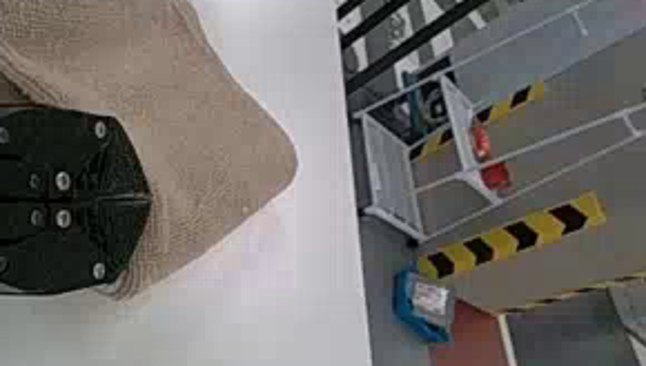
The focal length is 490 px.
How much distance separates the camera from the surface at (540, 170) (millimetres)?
That's 1992 millimetres.
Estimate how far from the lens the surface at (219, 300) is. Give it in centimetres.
Somewhere near 29.5 centimetres.
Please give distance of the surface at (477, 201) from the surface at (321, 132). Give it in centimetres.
approx 181.6 centimetres
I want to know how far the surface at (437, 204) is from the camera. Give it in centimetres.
Close to 228.8 centimetres.
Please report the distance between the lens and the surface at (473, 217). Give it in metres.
Around 2.131 metres.
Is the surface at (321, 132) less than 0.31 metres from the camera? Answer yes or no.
no
